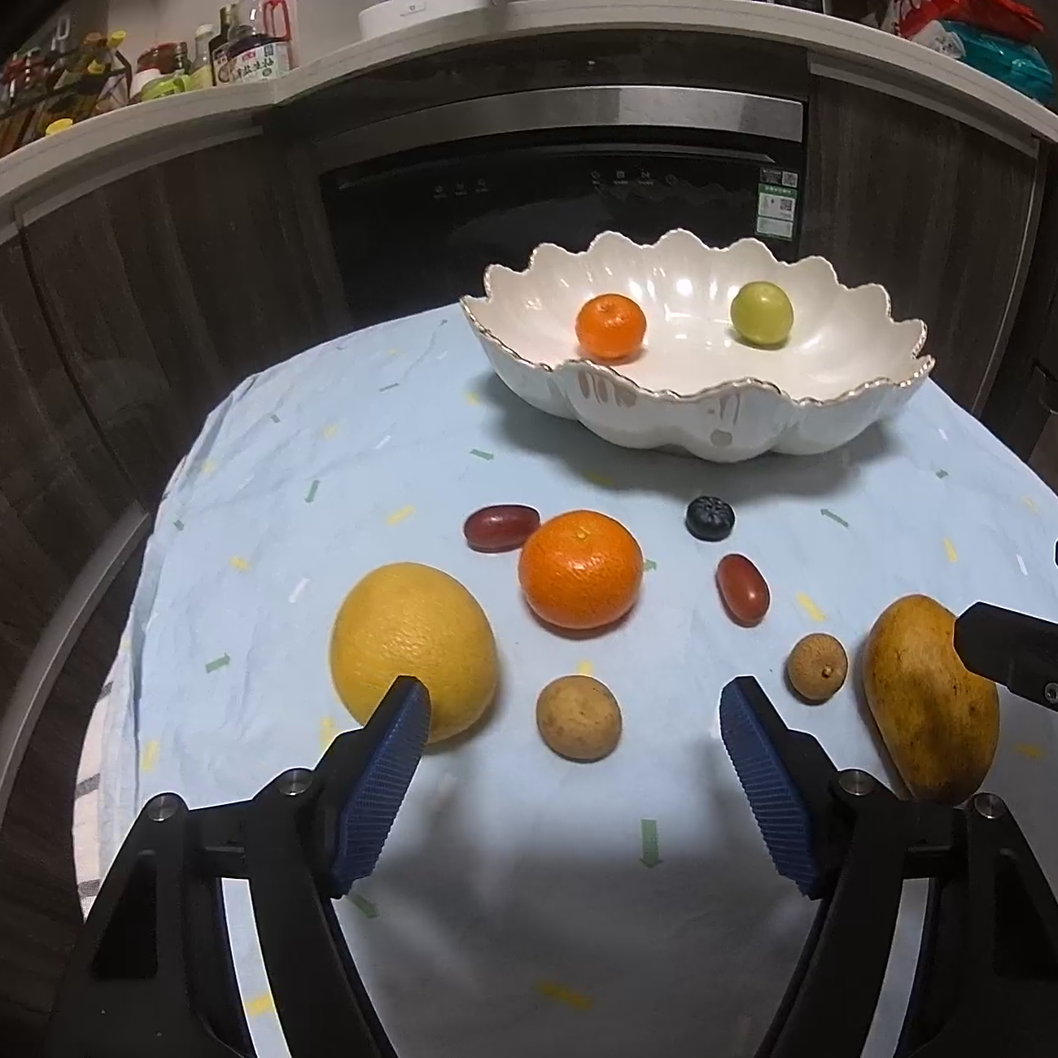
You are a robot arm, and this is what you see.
### From the camera's spot, on which side of the big yellow citrus located at [414, 644] should I tell someone to look for the small brown round fruit located at [579, 719], right or left?
right

### Suppose a caption reads 'the mango located at [929, 697] appears on the right side of the big yellow citrus located at [414, 644]'. Is the caption in error?
no

### Which edge of the image, right or left, should be trimmed inward to remove the mango located at [929, 697] while keeping the small brown round fruit located at [579, 719]?
right

### Is the sign of range_to(the blueberry located at [709, 518]) minus range_to(the small brown round fruit located at [579, 719]) positive or negative?
positive

### Measuring in pixels up from the bottom edge of the photo, is the green fruit located at [762, 314] at a greater height than the big yellow citrus located at [414, 644]?
yes

